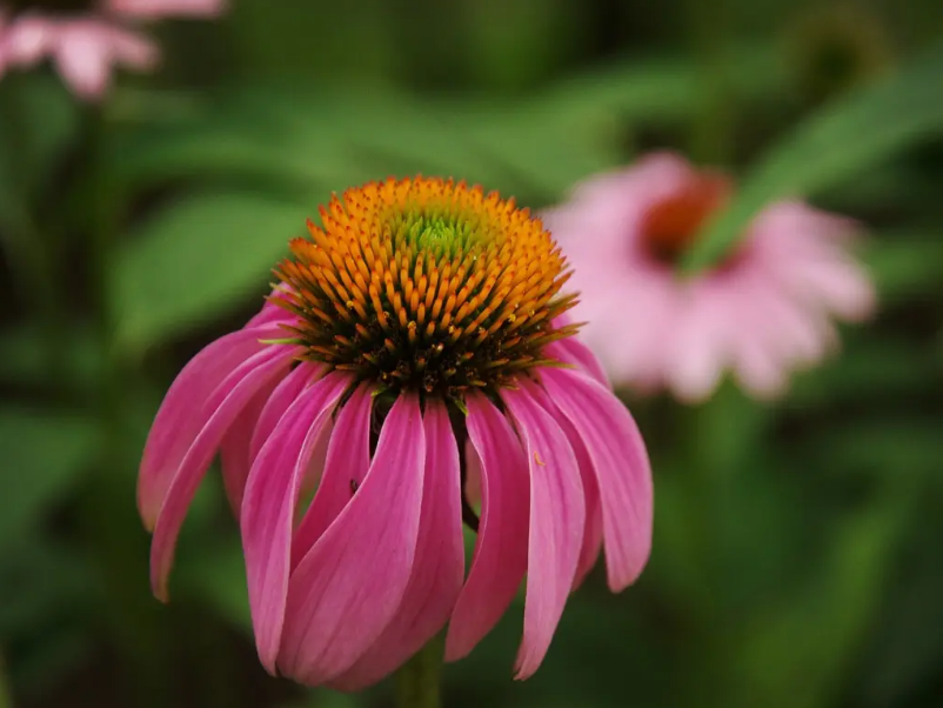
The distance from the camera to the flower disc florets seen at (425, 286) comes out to 19.0 cm.
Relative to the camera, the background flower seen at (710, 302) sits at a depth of 35.9 cm.
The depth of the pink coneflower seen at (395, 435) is 17.5 cm.
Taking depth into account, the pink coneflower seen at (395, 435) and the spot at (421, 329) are 1.6 cm apart.
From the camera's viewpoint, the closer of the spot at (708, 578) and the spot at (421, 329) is the spot at (421, 329).
